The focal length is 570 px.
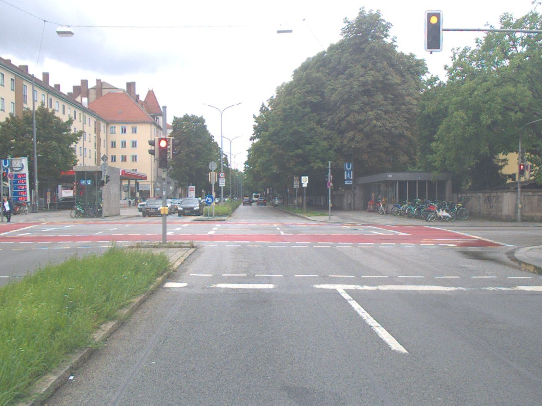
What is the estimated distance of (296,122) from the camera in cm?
5512

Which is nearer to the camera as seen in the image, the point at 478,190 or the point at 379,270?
the point at 379,270

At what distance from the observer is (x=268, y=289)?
939 centimetres

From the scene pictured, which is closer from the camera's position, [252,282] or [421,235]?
[252,282]

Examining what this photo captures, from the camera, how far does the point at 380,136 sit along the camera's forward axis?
53781 mm

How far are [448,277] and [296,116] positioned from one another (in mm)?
44578

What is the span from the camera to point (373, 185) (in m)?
50.7

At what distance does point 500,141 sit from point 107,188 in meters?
28.4

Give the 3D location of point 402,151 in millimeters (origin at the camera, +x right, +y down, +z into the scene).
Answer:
(12724, -4766, 55632)

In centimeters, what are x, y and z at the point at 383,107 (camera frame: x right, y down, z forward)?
(1058, -853, 5374)

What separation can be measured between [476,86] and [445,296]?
2883 centimetres

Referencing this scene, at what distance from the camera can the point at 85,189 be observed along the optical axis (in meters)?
43.9

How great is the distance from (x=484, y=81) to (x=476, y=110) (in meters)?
1.71

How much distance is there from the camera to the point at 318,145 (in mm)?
55263

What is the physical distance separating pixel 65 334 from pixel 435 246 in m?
14.6

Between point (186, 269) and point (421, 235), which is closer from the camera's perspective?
point (186, 269)

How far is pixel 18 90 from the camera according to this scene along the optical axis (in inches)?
2798

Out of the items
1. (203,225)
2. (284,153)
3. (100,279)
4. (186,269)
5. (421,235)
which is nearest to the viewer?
(100,279)

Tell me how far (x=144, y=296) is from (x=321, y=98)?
174ft

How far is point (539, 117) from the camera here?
113 ft

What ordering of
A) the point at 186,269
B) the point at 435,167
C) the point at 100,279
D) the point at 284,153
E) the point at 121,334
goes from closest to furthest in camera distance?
the point at 121,334 → the point at 100,279 → the point at 186,269 → the point at 435,167 → the point at 284,153

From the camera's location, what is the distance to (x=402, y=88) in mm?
56505

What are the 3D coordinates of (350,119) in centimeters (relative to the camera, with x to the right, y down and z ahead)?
(747, -742, 5343)
